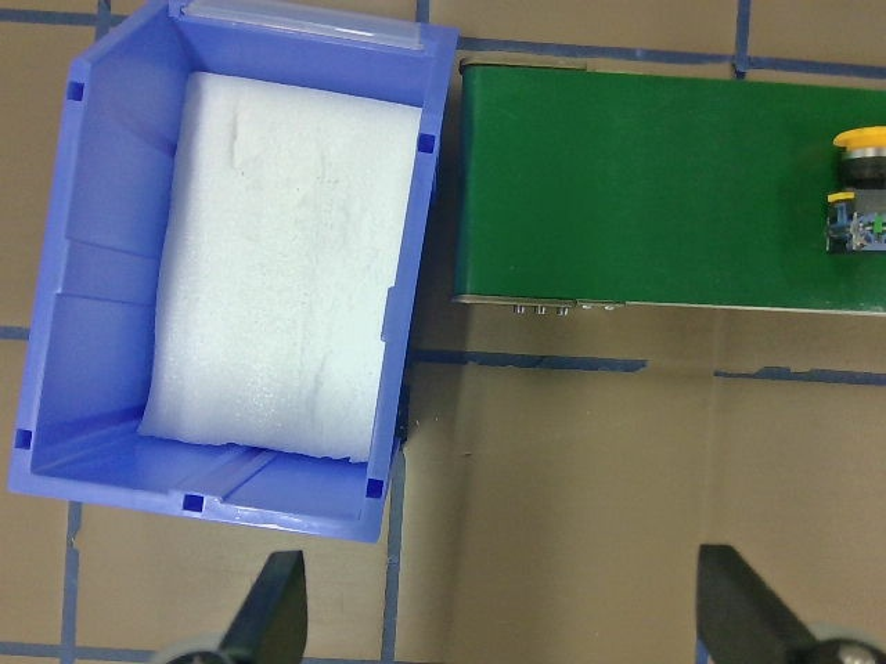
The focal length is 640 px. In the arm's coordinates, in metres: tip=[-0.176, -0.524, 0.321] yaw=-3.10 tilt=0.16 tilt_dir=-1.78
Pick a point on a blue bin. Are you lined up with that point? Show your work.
Blue bin: pixel (78, 448)
Going straight down, the gripper lands at: (451, 427)
Gap right in the picture ~ -0.227 m
Gap up in the picture ~ 0.001 m
Picture right, in the arm's axes = (cos(yaw), sin(yaw)) = (cos(-3.10), sin(-3.10)) = (-0.999, -0.042)
Picture up, in the arm's axes = (-sin(yaw), cos(yaw)) = (0.042, -0.999)
Move = gap right * picture right + gap up * picture up = -0.227 * (-0.999, -0.042) + 0.001 * (0.042, -0.999) = (0.227, 0.009) m
Target = tip + move = (-0.176, -0.524) + (0.227, 0.009) = (0.051, -0.515) m
Length of the move = sqrt(0.227**2 + 0.009**2) = 0.227 m
Lined up (within 0.02 m)? 0.227 >= 0.02, so no
